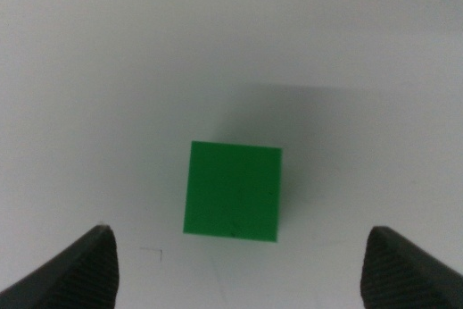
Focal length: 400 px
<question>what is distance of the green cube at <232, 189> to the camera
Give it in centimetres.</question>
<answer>21.3 cm</answer>
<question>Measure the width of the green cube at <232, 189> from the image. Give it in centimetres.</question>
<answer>4.9 cm</answer>
